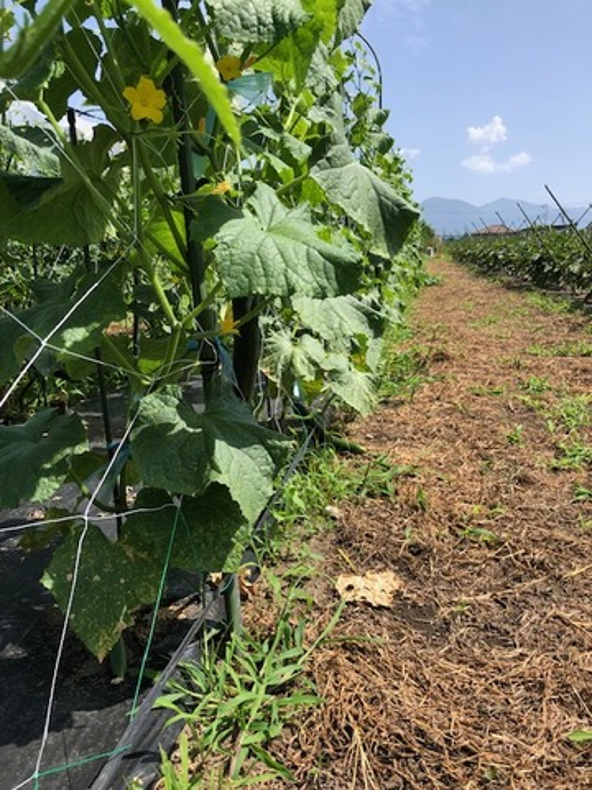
- Say whether the surface at (563, 476) sits closer to the lens than the sunlit leaf at pixel (206, 448) does.
- no
- Say whether the yellow cucumber flower at pixel (145, 101) sits closer to the lens than the large green leaf at pixel (142, 560) does.
- yes
- Say whether the surface at (181, 425) sits closer to the lens than the surface at (556, 599) does.
- yes
- Estimate the camera's range to the yellowing leaf at pixel (369, 588).
- The depth is 1.48 metres.
